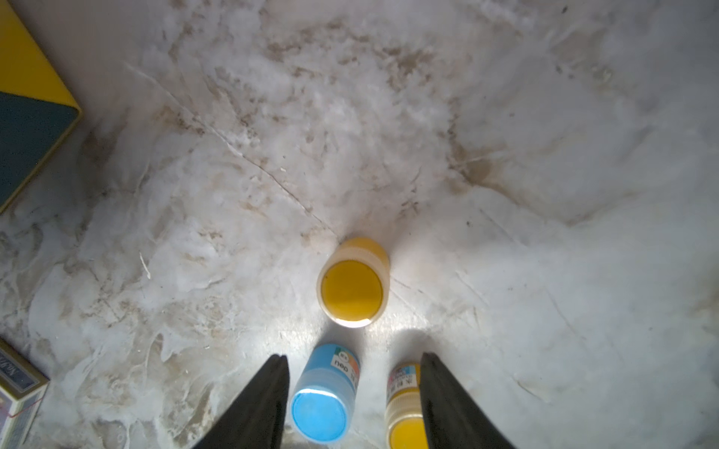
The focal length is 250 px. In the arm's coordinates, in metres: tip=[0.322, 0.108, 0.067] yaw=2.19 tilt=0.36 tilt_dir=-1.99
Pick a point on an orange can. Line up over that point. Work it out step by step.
Orange can: at (352, 283)
Where the gripper would land: (364, 332)
Gap right in the picture: about -0.005 m
Gap up in the picture: about 0.022 m
Picture right, in the arm's axes = (cos(yaw), sin(yaw)) = (cos(2.19), sin(2.19)) = (-0.580, 0.814)
Picture up, in the arm's axes = (-sin(yaw), cos(yaw)) = (-0.814, -0.580)
Move = gap right * picture right + gap up * picture up = -0.005 * (-0.580, 0.814) + 0.022 * (-0.814, -0.580) = (-0.015, -0.017) m
Target = tip + move = (0.322, 0.108) + (-0.015, -0.017) = (0.307, 0.091) m
Length of the move = sqrt((-0.015)^2 + (-0.017)^2) = 0.023 m
Already lined up (within 0.02 m)? 0.023 >= 0.02, so no
